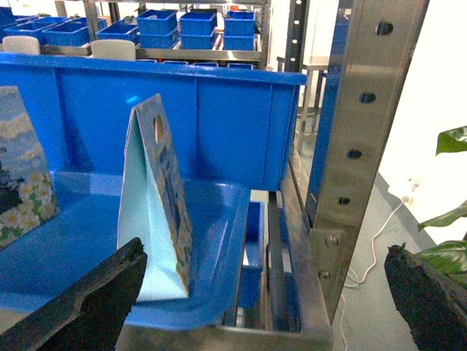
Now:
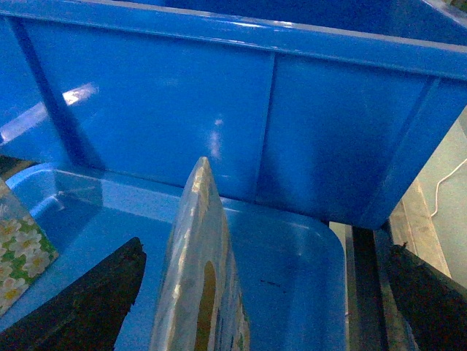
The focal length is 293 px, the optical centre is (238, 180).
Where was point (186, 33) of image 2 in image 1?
[154, 73]
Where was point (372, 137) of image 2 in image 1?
[253, 124]
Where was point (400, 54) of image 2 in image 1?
[252, 78]
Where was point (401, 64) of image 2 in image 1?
[254, 82]
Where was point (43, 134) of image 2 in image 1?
[51, 146]
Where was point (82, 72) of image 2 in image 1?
[91, 99]
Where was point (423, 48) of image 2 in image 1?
[261, 75]
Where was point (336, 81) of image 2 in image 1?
[229, 94]
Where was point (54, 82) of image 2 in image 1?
[71, 107]
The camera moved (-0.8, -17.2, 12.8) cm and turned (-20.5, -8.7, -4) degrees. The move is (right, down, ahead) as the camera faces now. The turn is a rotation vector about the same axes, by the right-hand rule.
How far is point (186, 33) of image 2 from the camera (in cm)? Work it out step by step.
Match in image 1: (154, 73)
Lens distortion: small
With the camera's turn undone = (154, 73) rotated by (20.5, 8.7, 4) degrees = (200, -70)
Disparity in y = -70 − 33 = -103 px
Pixels from centre = -70 − 180 = -250 px
Depth = (focal length × move down − pixels from centre × move ahead) / disparity = (293 × (-17.2) − (-250) × 12.8) / (-103) = (-5039.6 − (-3200)) / (-103) = -1839.6 / (-103) = 17.9 cm
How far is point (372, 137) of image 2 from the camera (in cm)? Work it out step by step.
Match in image 1: (253, 124)
Lens distortion: small
With the camera's turn undone = (253, 124) rotated by (20.5, 8.7, 4) degrees = (313, 2)
Disparity in y = 2 − 137 = -135 px
Pixels from centre = 2 − 180 = -178 px
Depth = (focal length × move down − pixels from centre × move ahead) / disparity = (293 × (-17.2) − (-178) × 12.8) / (-135) = (-5039.6 − (-2278.4)) / (-135) = -2761.2 / (-135) = 20.5 cm
